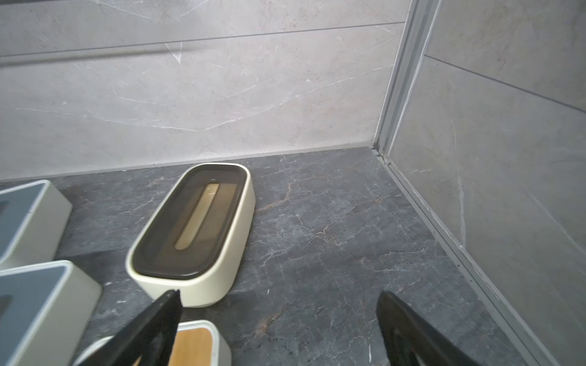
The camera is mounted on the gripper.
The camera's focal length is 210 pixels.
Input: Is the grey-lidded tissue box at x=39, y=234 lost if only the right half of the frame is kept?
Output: yes
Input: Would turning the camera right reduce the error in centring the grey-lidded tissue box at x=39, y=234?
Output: no
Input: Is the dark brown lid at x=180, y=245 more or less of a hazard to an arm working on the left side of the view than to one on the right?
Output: more
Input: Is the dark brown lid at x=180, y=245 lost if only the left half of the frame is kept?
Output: no
